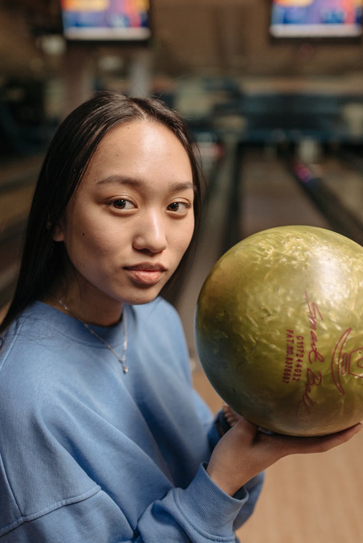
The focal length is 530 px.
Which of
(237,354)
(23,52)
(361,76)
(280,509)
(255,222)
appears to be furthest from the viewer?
(361,76)

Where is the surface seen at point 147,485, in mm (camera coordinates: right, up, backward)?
(-49, -308, -767)

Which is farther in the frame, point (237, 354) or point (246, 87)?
point (246, 87)

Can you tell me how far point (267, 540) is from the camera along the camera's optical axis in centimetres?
137

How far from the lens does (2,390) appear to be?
2.25 ft

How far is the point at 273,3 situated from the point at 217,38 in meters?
4.38

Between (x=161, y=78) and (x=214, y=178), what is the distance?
145 inches

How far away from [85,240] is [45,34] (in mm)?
3736

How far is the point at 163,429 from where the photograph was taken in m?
0.86

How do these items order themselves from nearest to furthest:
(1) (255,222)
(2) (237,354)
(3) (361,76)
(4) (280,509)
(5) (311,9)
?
(2) (237,354) < (4) (280,509) < (5) (311,9) < (1) (255,222) < (3) (361,76)

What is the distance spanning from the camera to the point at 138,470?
2.49ft

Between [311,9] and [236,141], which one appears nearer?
[311,9]

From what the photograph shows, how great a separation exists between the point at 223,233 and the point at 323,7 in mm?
2231

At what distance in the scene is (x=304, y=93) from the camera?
11.3 m

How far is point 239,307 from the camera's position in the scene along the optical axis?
0.68 metres

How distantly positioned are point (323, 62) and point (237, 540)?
9.66 meters

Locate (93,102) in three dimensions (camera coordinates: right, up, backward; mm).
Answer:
(-132, 253, -797)

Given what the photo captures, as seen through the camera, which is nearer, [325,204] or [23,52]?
[325,204]

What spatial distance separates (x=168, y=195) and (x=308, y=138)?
1140 cm

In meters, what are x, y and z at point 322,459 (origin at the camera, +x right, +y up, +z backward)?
(0.48, -0.64, -1.80)

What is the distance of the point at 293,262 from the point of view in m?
0.68

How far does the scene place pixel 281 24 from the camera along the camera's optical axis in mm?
3700

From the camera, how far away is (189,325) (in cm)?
314
